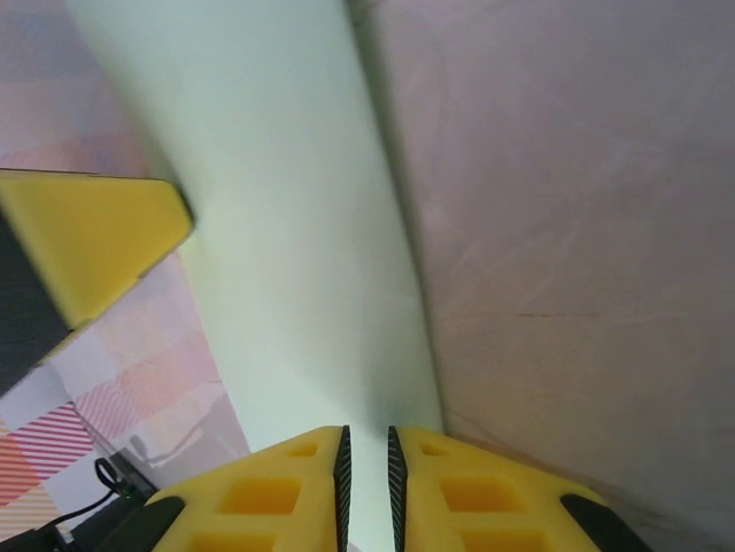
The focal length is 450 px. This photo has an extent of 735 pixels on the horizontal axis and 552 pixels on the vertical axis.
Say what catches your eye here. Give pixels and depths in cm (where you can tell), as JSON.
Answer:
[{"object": "dark cable", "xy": [109, 477]}, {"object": "plaid wall", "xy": [69, 380]}, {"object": "marbled table", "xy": [574, 230], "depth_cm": 5.4}]

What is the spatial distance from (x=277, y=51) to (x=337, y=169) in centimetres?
2.2

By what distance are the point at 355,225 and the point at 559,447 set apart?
0.161ft

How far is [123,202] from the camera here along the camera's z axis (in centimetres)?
10.8

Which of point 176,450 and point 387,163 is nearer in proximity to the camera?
point 387,163

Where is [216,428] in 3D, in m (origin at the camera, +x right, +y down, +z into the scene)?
(-0.062, 0.065, 0.193)

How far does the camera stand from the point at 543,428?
0.229ft

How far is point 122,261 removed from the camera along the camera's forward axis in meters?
0.11

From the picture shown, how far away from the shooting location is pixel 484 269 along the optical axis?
65mm

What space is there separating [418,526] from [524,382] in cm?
2.6

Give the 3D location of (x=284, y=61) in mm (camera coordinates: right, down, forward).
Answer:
(-13, -37, 76)

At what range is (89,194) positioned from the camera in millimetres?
102

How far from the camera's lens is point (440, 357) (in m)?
0.08

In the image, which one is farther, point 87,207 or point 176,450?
point 176,450

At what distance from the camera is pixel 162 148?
120 mm

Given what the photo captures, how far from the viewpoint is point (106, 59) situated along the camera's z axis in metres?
0.12

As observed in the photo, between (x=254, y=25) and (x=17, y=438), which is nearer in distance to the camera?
(x=254, y=25)

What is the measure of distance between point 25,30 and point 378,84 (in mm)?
157
